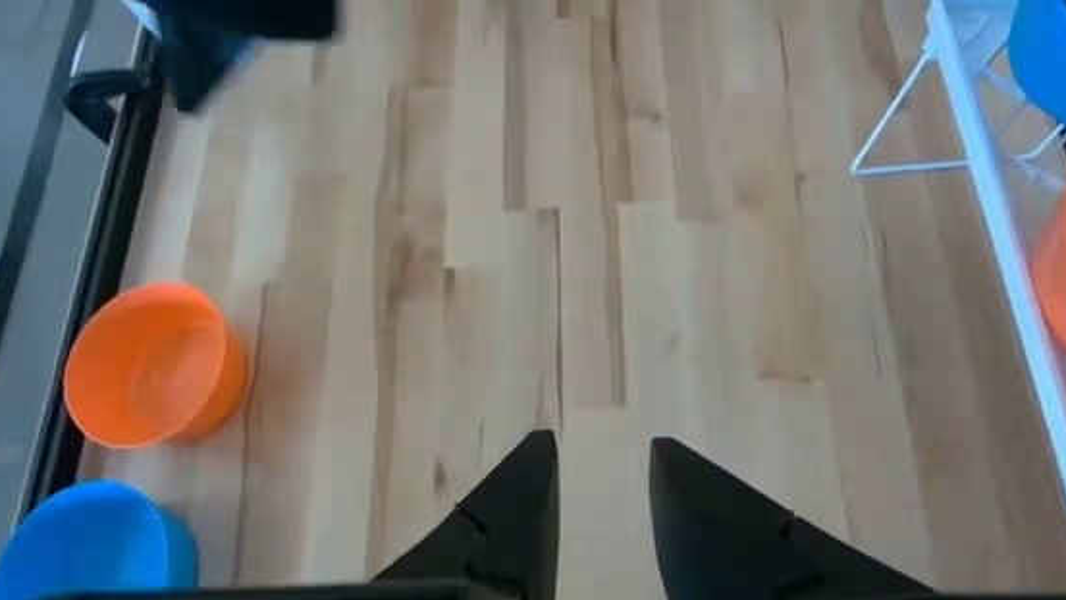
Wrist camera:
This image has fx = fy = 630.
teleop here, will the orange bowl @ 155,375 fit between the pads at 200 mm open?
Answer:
yep
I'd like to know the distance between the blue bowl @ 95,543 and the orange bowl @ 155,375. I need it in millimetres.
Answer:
It comes to 123 mm.
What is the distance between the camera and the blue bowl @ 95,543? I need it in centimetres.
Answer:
Looks like 42.1 cm.
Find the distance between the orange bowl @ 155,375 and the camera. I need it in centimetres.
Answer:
Estimated at 46.9 cm.
